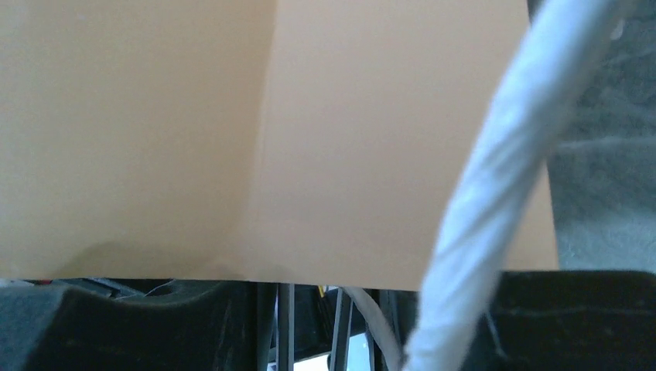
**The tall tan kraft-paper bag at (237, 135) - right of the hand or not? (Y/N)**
N

